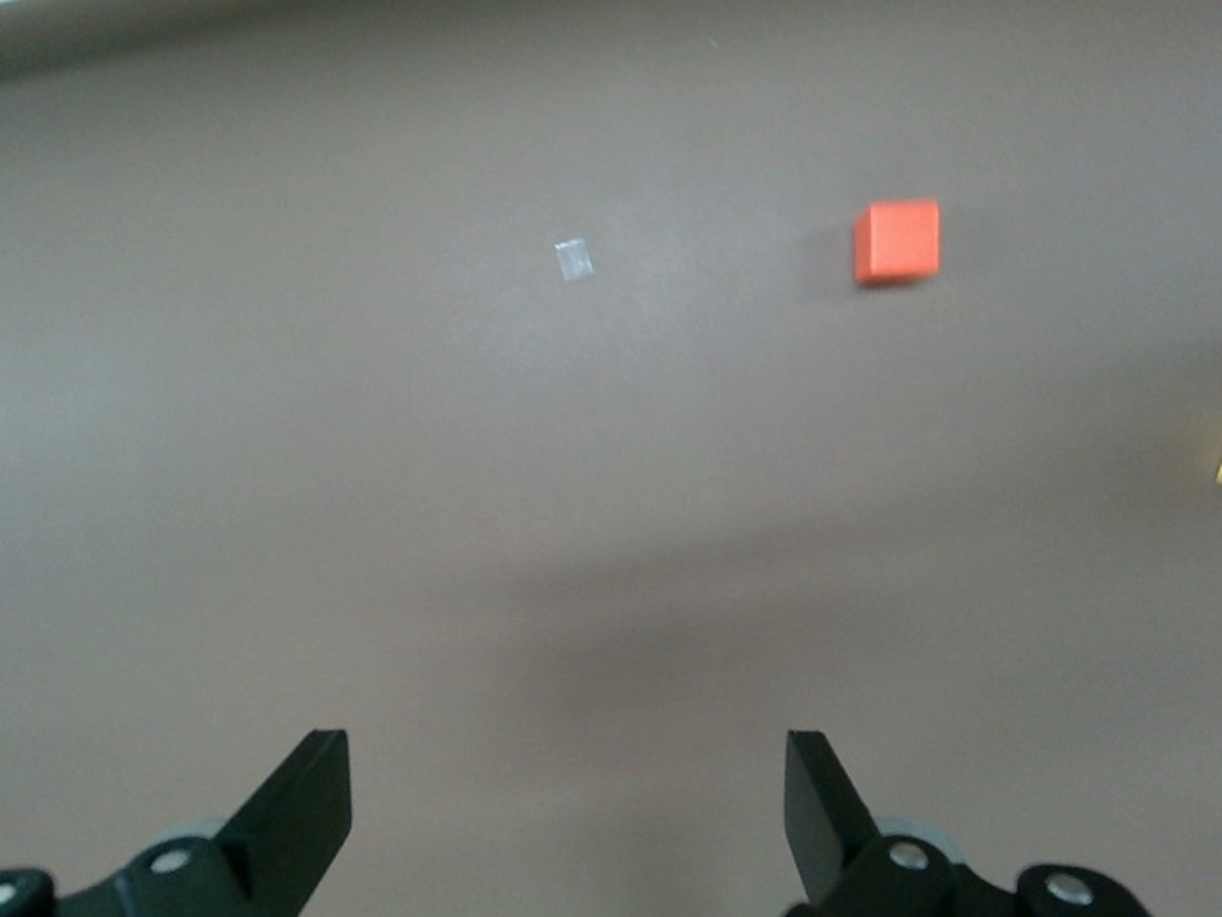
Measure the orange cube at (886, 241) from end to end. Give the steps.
True size ≈ 5.7 cm
Endpoints: (856, 241), (938, 241)
Size in pixels = 938 − 856 = 82 px
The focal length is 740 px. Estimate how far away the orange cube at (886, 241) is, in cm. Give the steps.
Distance from the camera = focal length × true size ÷ size in pixels = 740 × 5.7 ÷ 82 = 51.4 cm
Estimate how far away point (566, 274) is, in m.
0.593
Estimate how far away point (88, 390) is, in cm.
62.8
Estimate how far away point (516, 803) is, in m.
0.657
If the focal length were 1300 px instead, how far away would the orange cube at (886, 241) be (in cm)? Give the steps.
Distance from the camera = focal length × true size ÷ size in pixels = 1300 × 5.7 ÷ 82 = 90.4 cm
